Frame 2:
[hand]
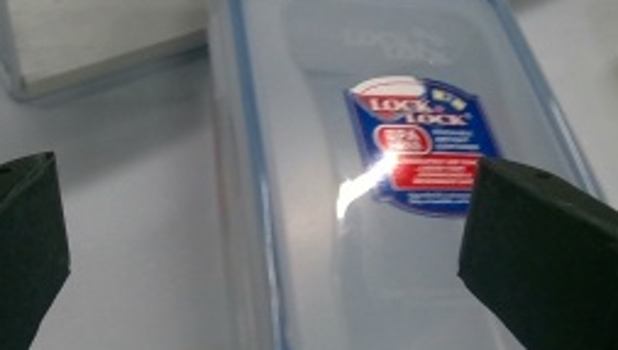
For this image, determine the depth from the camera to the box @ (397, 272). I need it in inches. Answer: 5.9
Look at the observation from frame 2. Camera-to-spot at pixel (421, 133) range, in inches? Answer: 7.1
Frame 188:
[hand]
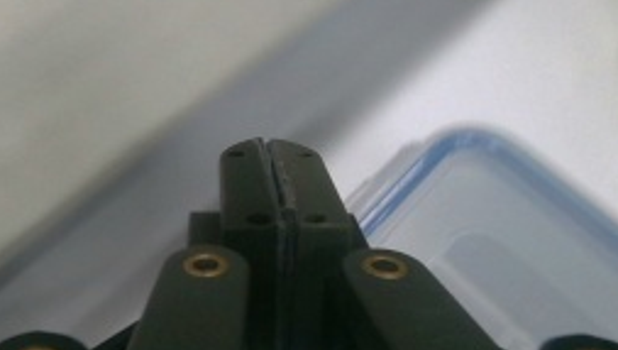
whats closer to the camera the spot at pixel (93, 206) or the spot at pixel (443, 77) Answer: spot at pixel (93, 206)
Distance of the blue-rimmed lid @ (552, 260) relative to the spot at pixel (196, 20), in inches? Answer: 6.5
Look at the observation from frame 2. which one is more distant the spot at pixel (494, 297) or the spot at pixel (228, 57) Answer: spot at pixel (228, 57)
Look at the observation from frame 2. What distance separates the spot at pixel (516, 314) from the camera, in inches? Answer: 3.8
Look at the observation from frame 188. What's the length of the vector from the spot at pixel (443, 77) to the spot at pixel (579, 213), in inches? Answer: 3.0
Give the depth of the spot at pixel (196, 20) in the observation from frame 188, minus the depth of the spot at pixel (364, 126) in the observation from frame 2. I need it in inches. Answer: 1.4
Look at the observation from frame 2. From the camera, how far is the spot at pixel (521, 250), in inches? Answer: 3.8
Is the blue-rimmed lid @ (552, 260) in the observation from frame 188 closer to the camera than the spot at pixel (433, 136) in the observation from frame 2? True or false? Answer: false
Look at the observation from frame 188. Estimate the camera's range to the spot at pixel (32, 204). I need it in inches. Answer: 6.5
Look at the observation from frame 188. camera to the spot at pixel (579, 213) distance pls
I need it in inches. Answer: 8.9
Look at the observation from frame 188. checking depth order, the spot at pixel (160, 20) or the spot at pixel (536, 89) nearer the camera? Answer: spot at pixel (160, 20)
